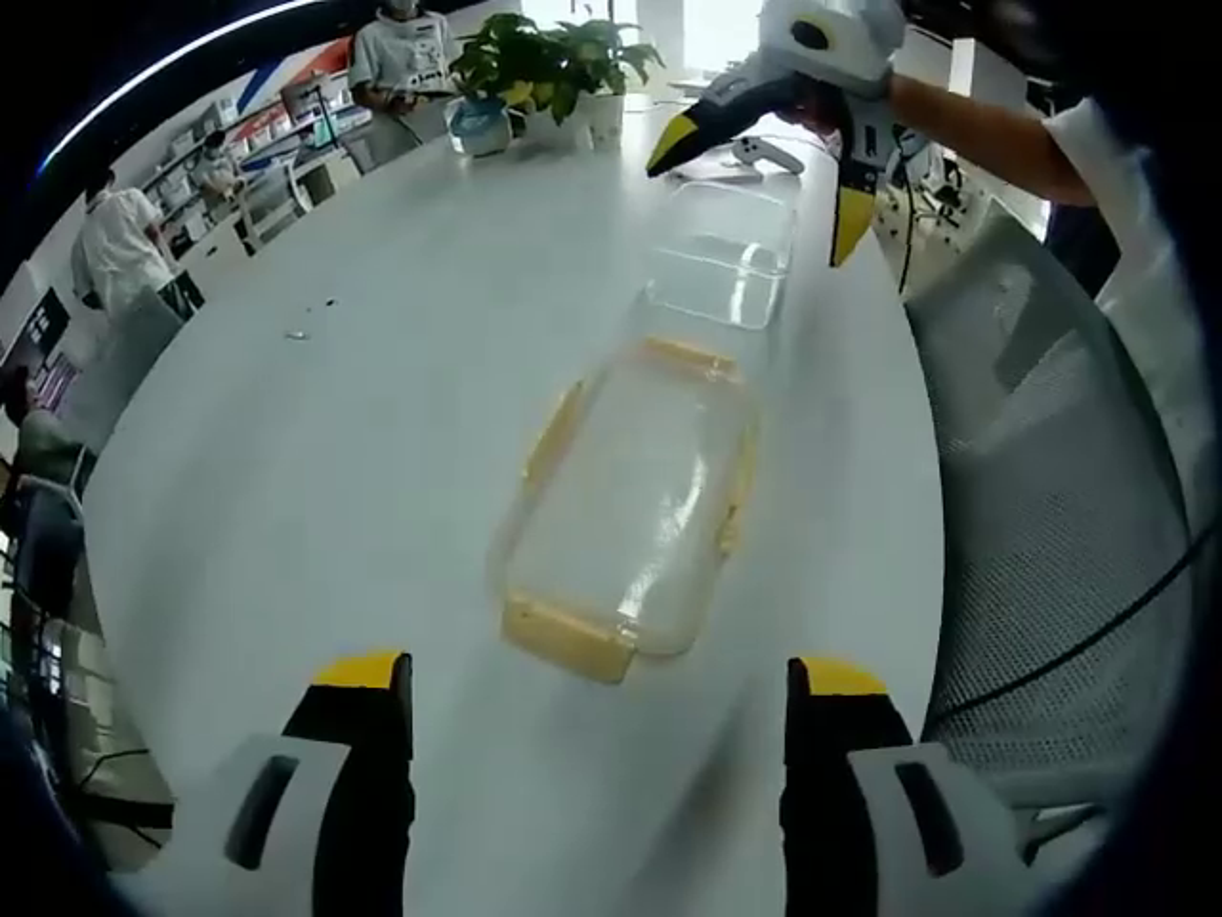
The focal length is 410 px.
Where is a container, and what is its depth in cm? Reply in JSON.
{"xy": [613, 545], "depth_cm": 19.8}
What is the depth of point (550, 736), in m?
0.15
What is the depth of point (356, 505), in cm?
21.6
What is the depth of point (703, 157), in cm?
53.6
